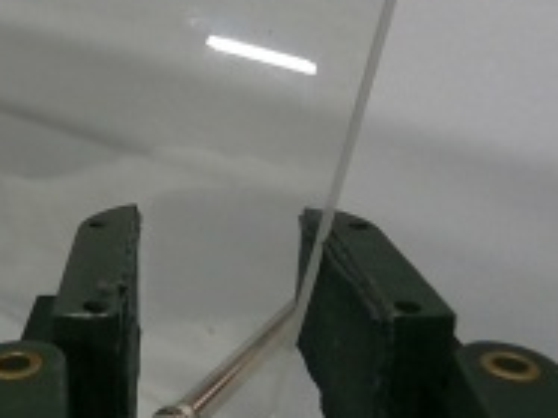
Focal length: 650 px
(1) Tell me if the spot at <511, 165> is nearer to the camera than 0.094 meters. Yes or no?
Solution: No.
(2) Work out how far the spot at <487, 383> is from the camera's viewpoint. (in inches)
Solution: 3 inches.
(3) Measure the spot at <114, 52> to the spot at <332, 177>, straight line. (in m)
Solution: 0.09 meters.
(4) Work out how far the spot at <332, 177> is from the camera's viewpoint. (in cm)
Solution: 18 centimeters.
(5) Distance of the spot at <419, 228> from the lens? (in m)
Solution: 0.17 meters.
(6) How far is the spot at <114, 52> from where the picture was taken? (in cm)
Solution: 22 centimeters.
